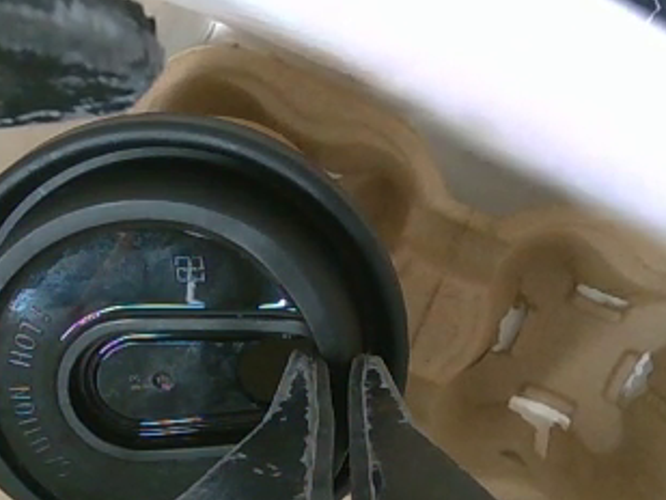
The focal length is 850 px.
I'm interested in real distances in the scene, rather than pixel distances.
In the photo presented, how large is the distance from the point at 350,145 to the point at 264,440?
14.6 centimetres

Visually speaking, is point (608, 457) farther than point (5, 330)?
Yes

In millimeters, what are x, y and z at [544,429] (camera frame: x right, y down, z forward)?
(68, 58, 270)

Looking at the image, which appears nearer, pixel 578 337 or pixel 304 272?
pixel 304 272

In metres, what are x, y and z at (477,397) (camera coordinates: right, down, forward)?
(0.047, 0.048, 0.273)

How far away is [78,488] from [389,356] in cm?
6.0

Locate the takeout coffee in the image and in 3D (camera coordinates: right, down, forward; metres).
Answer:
(171, 320), at (-0.027, 0.012, 0.140)

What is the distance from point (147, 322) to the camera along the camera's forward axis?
140 mm

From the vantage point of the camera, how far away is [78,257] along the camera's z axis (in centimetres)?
13.7

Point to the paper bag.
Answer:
[559, 39]

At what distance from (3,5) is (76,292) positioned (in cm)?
9.5

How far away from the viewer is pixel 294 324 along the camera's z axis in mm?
143

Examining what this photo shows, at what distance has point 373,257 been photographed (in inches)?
5.77

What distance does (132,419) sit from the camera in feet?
0.491

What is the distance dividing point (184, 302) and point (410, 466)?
0.061 m

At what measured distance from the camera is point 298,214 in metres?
0.143

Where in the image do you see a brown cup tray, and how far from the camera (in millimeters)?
(580,384), 262 millimeters

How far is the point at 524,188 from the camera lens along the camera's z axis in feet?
0.902

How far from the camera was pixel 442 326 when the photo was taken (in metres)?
0.260
